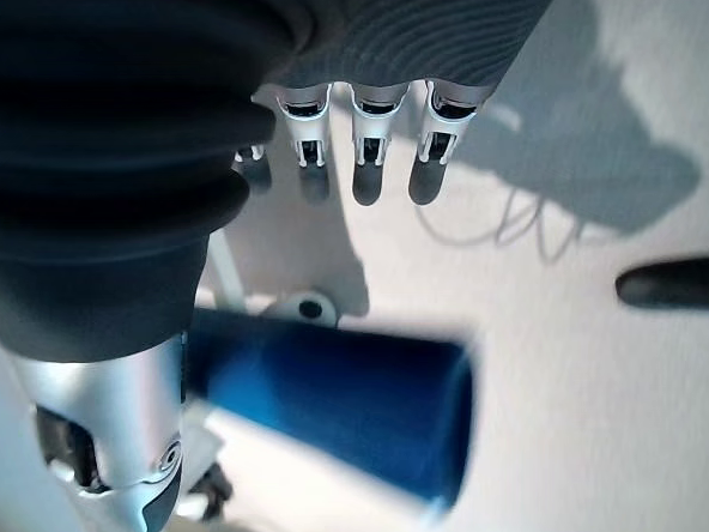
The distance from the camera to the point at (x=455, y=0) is 10.2 cm.
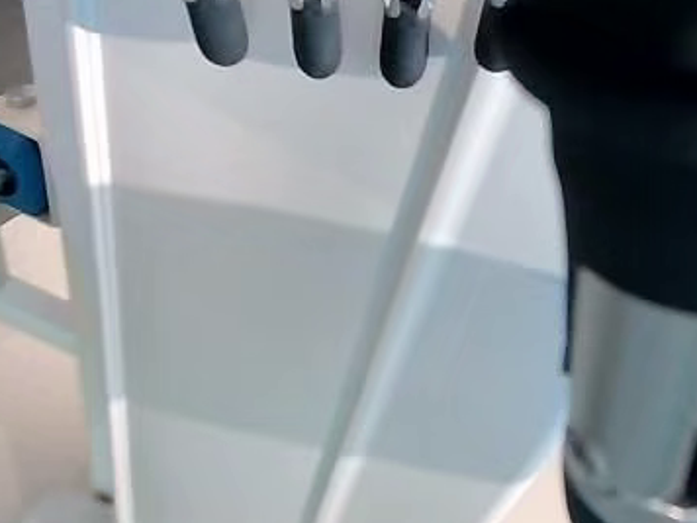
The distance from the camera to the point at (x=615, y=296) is 6.6 cm.
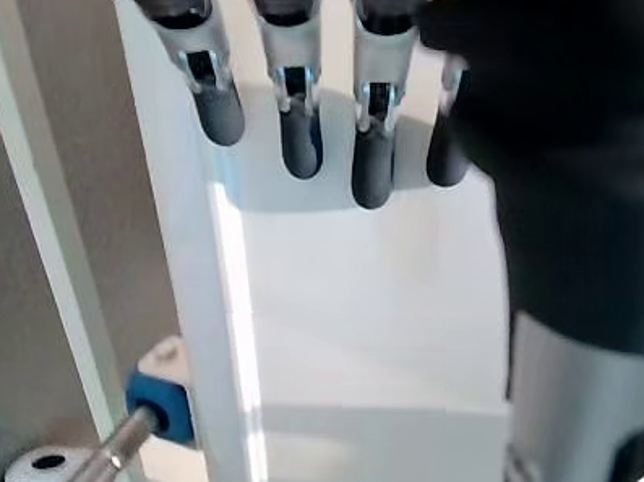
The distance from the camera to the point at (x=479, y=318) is 16.8 cm.
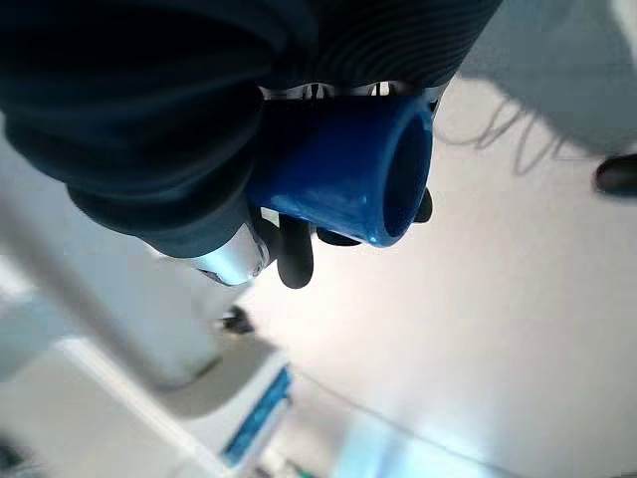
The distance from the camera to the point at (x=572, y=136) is 43.4 cm.
